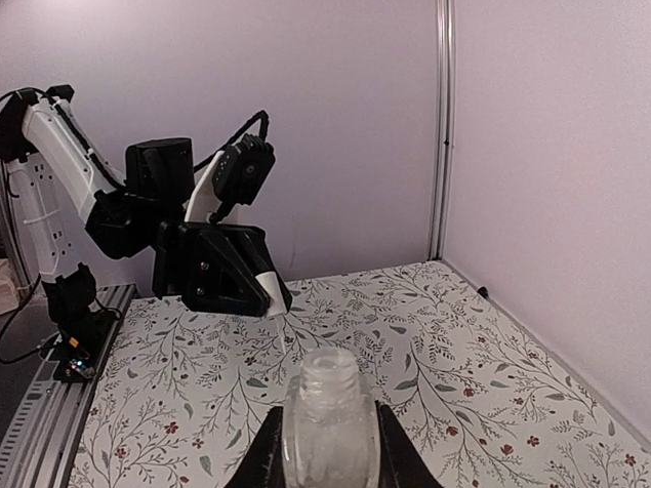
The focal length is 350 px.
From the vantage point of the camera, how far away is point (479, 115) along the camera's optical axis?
2.077 ft

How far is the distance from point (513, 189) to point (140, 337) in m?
0.723

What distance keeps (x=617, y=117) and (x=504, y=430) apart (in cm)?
44.0

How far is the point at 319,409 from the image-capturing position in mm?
68

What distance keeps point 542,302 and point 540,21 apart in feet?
1.584

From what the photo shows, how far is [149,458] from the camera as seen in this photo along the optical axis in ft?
1.070

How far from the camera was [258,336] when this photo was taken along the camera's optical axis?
0.561 meters

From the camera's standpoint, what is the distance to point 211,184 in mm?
272

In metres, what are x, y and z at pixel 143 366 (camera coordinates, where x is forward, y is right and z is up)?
(0.477, -0.288, -0.193)

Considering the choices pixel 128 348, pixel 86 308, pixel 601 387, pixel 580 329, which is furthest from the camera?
pixel 128 348

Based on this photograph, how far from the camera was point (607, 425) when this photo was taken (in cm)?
31.9

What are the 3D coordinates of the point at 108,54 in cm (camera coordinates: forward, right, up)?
(53.1, -43.2, 37.5)

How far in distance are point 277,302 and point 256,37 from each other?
58.0 centimetres

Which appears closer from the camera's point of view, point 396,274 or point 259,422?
point 259,422

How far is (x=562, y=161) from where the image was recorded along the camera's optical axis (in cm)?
45.1

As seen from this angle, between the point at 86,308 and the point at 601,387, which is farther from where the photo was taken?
the point at 86,308

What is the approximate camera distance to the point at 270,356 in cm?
51.4

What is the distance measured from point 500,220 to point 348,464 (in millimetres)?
658

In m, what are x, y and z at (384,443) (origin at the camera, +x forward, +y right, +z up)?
(0.073, 0.014, -0.047)

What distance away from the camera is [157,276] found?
25.9 cm

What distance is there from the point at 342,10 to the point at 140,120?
18.31 inches

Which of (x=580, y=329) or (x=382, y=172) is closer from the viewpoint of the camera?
(x=580, y=329)

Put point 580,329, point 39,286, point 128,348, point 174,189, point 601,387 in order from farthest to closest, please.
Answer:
point 39,286, point 128,348, point 580,329, point 601,387, point 174,189
